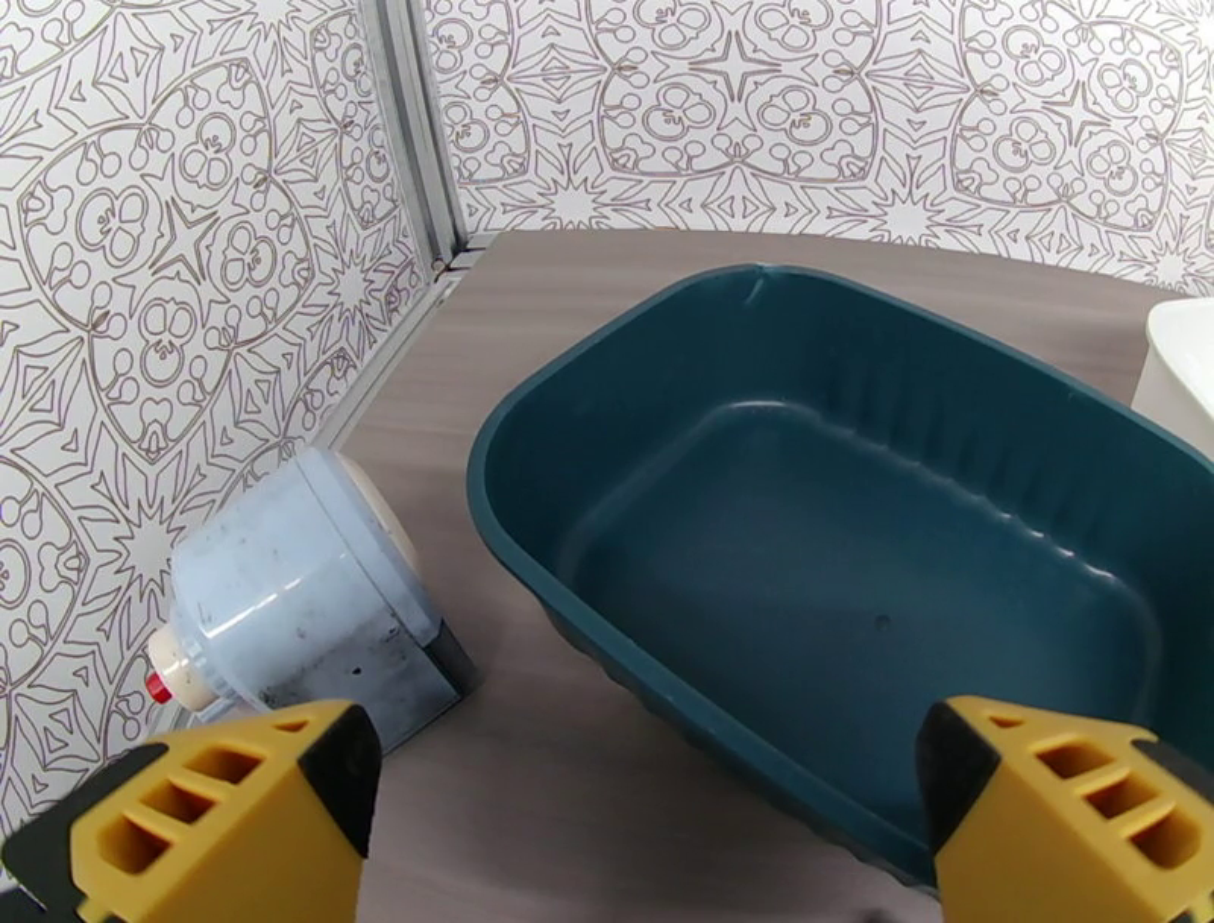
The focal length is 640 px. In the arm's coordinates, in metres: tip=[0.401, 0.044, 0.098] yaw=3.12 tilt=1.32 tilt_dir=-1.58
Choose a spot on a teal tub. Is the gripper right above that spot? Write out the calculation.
Teal tub: pixel (852, 560)
Where the gripper would land: (653, 862)
Error right in the picture ≈ 0.074 m
Error up in the picture ≈ 0.100 m
Picture right, in the arm's axes = (cos(yaw), sin(yaw)) = (cos(3.12), sin(3.12)) = (-1.000, 0.022)
Picture up, in the arm's axes = (-sin(yaw), cos(yaw)) = (-0.022, -1.000)
Move = error right * picture right + error up * picture up = 0.074 * (-1.000, 0.022) + 0.100 * (-0.022, -1.000) = (-0.076, -0.098) m
Target = tip + move = (0.401, 0.044) + (-0.076, -0.098) = (0.325, -0.054) m
Length of the move = sqrt((-0.076)^2 + (-0.098)^2) = 0.124 m
Lined up (within 0.02 m)? 0.124 >= 0.02, so no
